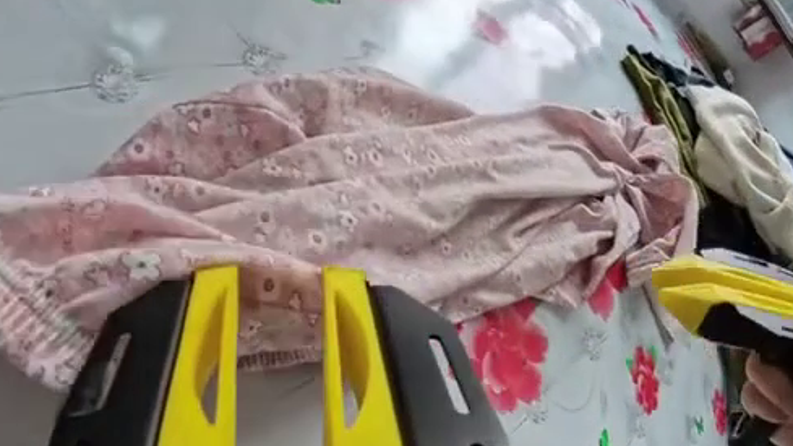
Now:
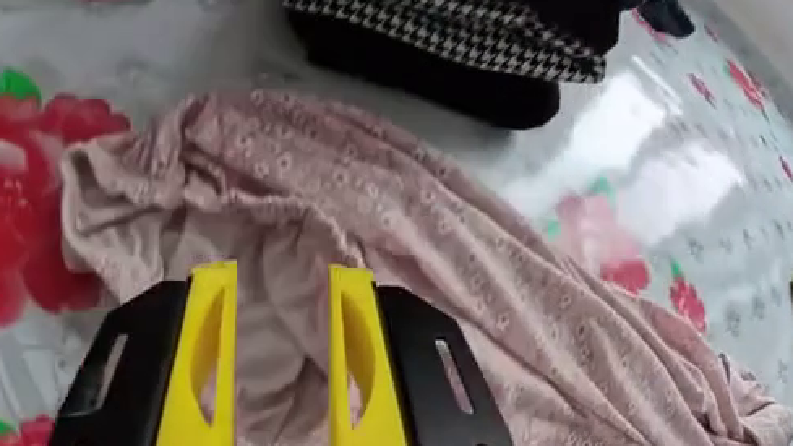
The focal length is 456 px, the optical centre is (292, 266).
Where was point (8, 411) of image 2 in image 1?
out of view
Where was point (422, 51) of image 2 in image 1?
out of view
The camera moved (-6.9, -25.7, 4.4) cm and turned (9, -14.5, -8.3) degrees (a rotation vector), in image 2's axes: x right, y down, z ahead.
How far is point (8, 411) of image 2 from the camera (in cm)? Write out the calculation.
Same point in image 1: out of view, so can't triangulate
Depth ≈ 26.9 cm
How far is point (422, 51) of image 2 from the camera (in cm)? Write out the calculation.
Same point in image 1: out of view, so can't triangulate
Depth ≈ 40.2 cm
